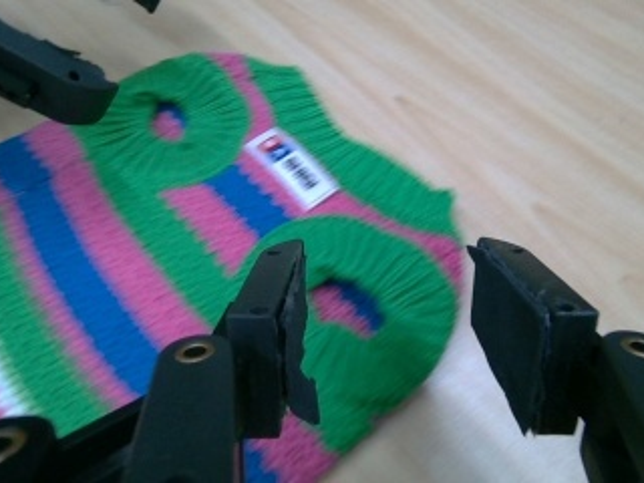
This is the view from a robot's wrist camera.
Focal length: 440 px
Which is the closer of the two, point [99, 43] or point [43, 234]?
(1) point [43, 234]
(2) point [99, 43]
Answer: (1)
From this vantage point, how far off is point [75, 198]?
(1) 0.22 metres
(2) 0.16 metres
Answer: (2)
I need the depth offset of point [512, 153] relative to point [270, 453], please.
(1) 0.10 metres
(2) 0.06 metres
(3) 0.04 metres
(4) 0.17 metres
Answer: (2)
